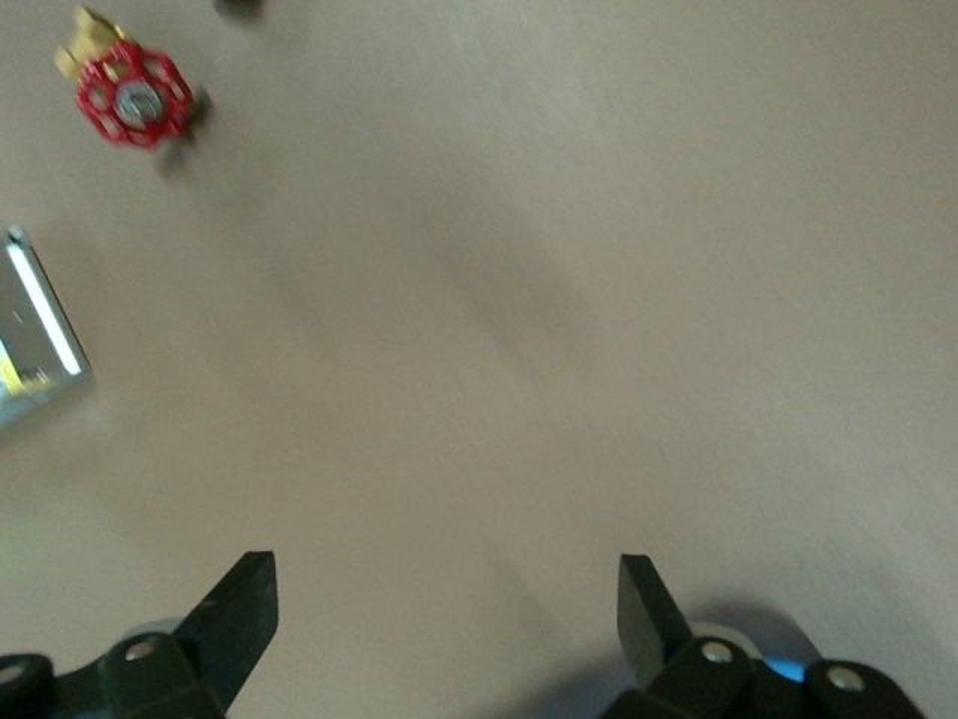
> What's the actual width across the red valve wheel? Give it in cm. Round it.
5cm
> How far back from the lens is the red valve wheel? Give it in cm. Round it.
28cm
